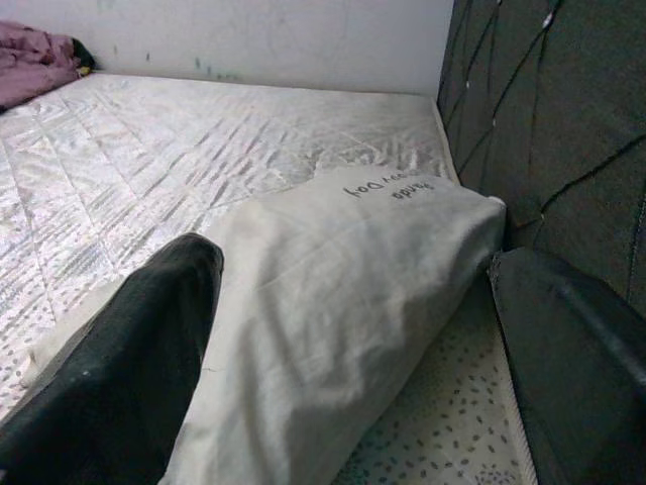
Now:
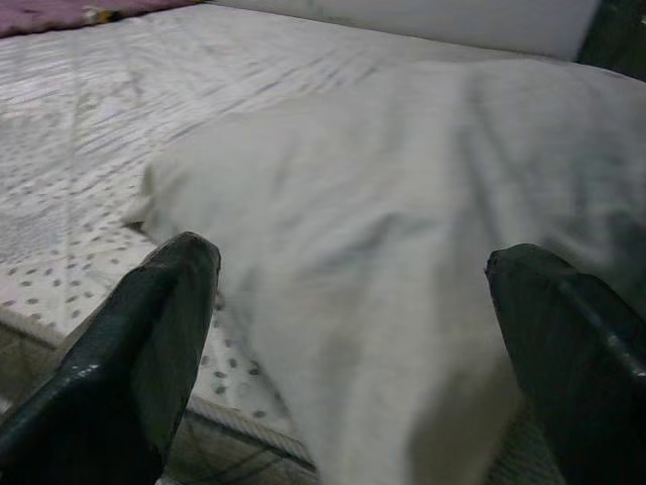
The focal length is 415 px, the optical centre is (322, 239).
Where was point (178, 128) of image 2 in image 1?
[70, 257]
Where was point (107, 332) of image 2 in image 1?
on the gripper
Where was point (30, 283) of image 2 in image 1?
out of view
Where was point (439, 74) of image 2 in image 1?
[254, 238]
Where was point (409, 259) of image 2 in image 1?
[193, 461]
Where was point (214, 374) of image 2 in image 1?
out of view
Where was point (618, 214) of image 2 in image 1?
[372, 349]
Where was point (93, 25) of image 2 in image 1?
out of view
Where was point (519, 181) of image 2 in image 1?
[287, 358]
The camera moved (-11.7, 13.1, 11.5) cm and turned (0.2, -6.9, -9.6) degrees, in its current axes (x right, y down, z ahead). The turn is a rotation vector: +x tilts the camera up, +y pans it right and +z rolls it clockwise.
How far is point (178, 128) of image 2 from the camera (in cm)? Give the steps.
Match in image 1: (70, 257)
Lens distortion: small
With the camera's turn undone = (70, 257) rotated by (-0.2, 6.9, 9.6) degrees = (134, 222)
Disparity in y = 222 - 128 = 94 px
Pixels from centre = 222 - 239 = -17 px
Depth = (focal length * move down - pixels from centre * move ahead) / disparity = (415 * 13.1 - (-17) * 11.5) / 94 = (5436.5 - (-195.5)) / 94 = 5632 / 94 = 59.9 cm
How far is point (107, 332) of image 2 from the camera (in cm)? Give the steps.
Match in image 1: it moves with the camera, so can't triangulate
Depth ≈ 6.0 cm
